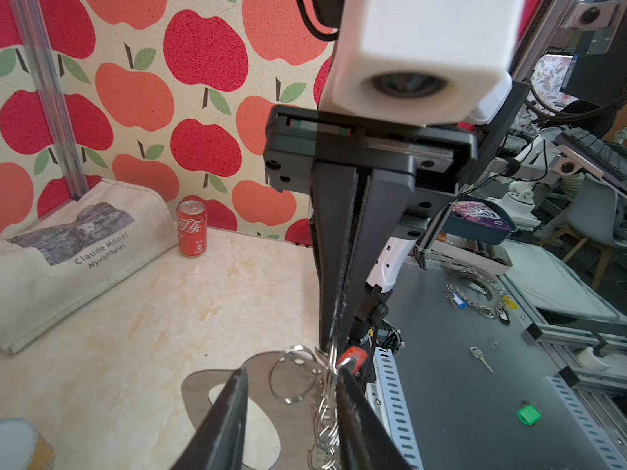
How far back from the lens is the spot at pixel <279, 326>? It's 528 mm away.
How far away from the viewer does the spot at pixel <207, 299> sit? Depth: 534 mm.
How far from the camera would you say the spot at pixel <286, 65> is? It's about 571 mm away.
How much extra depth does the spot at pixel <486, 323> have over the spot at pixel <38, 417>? Approximately 358 mm.
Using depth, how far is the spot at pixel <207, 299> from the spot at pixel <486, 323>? Looks like 661 mm.
